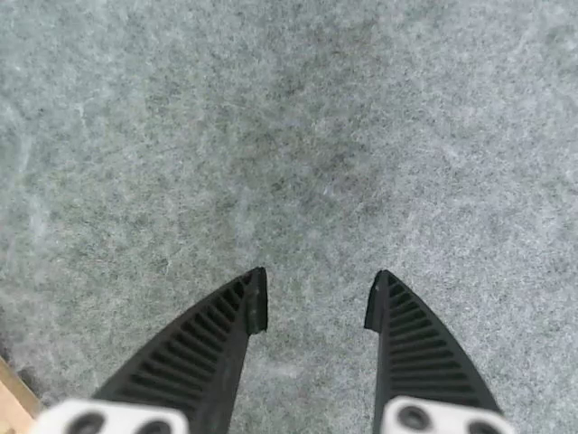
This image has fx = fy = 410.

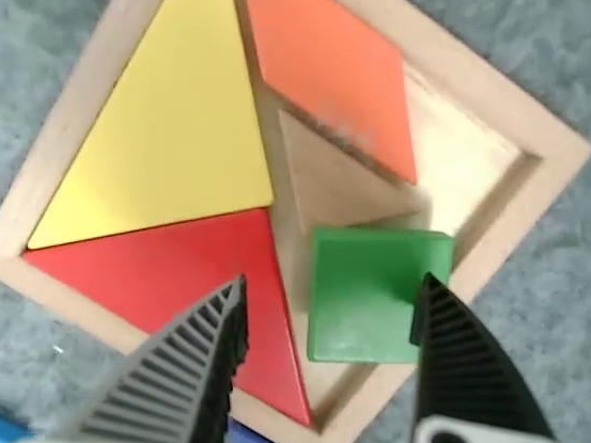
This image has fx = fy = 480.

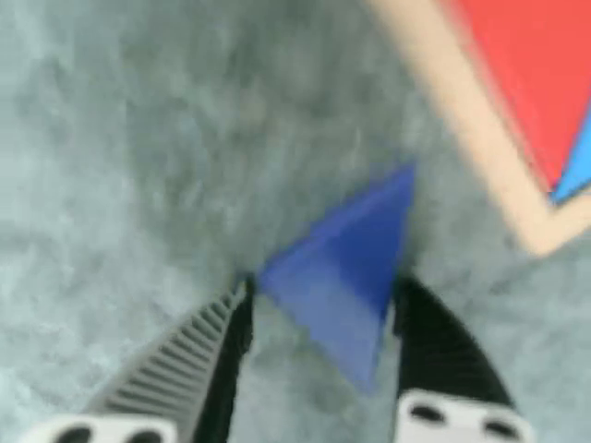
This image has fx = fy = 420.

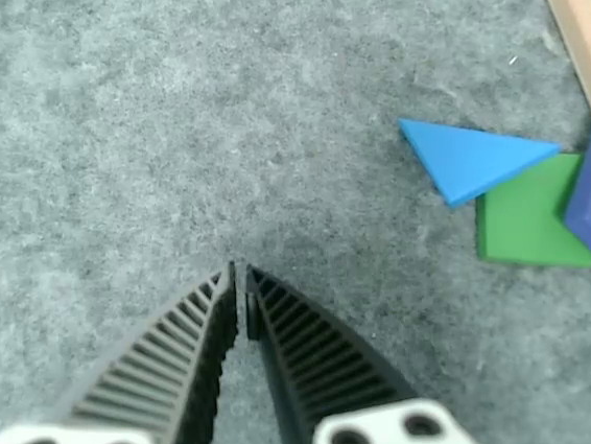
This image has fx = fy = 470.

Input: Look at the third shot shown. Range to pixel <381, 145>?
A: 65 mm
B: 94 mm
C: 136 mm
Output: B
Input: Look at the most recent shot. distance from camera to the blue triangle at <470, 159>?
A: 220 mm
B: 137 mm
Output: B
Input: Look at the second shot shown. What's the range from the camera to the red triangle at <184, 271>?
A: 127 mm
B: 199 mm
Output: A
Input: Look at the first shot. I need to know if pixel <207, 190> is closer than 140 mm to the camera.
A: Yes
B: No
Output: B
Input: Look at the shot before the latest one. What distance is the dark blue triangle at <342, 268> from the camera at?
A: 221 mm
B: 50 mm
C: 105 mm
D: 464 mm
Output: C
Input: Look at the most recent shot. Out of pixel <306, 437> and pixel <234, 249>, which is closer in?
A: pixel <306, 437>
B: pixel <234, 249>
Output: A
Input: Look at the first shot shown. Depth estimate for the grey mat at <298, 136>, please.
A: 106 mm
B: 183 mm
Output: B
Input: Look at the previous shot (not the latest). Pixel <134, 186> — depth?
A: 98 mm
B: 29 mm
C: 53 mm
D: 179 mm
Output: A
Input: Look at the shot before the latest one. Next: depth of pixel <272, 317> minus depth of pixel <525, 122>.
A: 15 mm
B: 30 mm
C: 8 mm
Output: B
